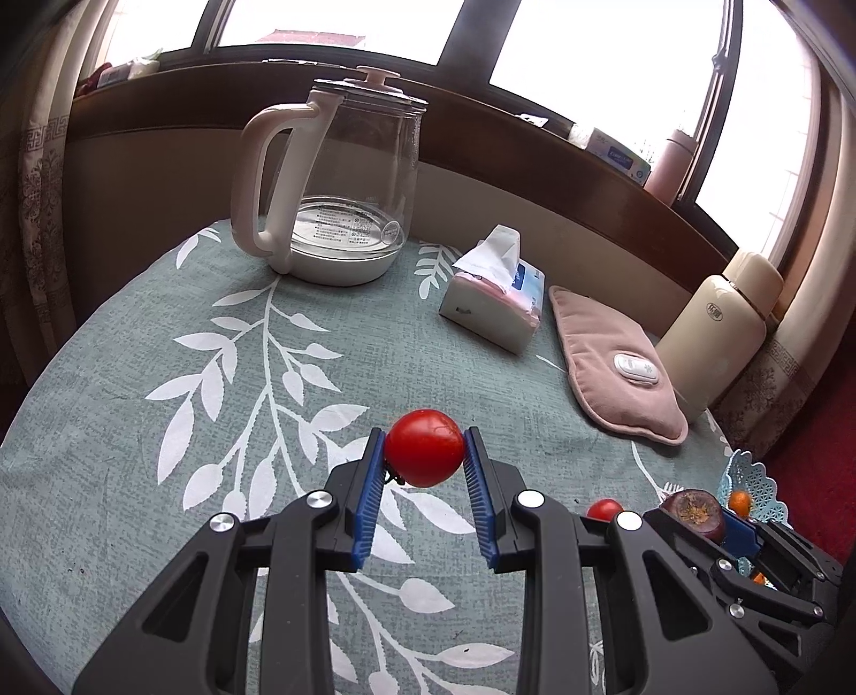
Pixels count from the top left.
(1) If the photo were read like a map with north at the top, which of the red tomato at (423, 447) or the tissue pack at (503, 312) would be further north?
Solution: The tissue pack
(2) Is it a mistake to think the red tomato at (423, 447) is smaller in real life than the tissue pack?
Solution: No
(3) Towing the tissue pack and the red tomato at (423, 447) away from the lens together, is the tissue pack the trailing one?
Solution: No
(4) If each object's y is its pixel distance from the top edge of the image, which is nearer zero, the red tomato at (423, 447) or the tissue pack?
Solution: The tissue pack
(5) If I'm setting the tissue pack down, will it need more room than the red tomato at (423, 447)?
Solution: Yes
